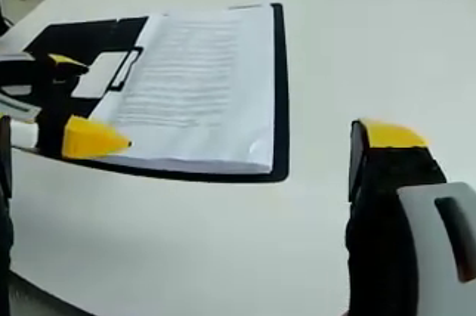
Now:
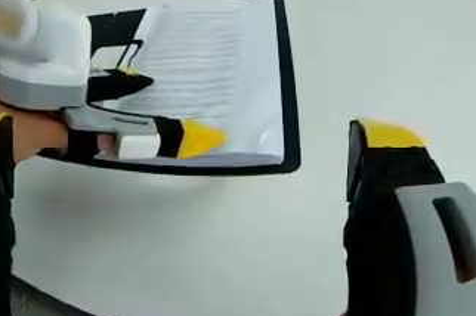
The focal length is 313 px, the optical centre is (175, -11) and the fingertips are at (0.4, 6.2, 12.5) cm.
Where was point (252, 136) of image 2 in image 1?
[242, 145]
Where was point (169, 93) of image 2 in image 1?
[164, 100]
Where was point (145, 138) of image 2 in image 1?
[140, 142]
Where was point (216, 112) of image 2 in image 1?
[209, 121]
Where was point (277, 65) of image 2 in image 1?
[272, 77]
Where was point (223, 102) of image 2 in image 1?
[216, 111]
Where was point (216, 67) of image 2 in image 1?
[212, 76]
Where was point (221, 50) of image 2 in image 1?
[218, 60]
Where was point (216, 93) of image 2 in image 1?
[210, 102]
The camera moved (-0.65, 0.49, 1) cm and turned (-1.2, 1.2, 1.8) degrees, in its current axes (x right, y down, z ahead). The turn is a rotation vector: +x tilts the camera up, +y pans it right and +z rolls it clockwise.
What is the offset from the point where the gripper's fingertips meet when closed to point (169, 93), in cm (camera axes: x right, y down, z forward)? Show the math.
Same point in image 1: (164, 100)
Lens distortion: small
Corrected for the turn = (164, 100) rotated by (1.2, -1.2, -1.8) degrees = (161, 93)
Disparity in x = 161 - 169 = -8 px, too small to triangulate
Depth ≈ 34.0 cm
Right of the camera ≈ -0.7 cm
Down from the camera ≈ 11.9 cm
From the fingertips = (right, down, depth) - fingertips = (-0.7, 11.9, 34.0) - (0.4, 6.2, 12.5) = (-1.1, 5.7, 21.5) cm
Between the fingers? no
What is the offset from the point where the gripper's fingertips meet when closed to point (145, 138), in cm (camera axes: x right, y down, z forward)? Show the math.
Same point in image 1: (140, 142)
Lens distortion: too large to triangulate
Depth ≈ 19.9 cm
Right of the camera ≈ -2.0 cm
Down from the camera ≈ 10.4 cm
From the fingertips = (right, down, depth) - fingertips = (-2.0, 10.4, 19.9) - (0.4, 6.2, 12.5) = (-2.4, 4.2, 7.4) cm
Between the fingers? no
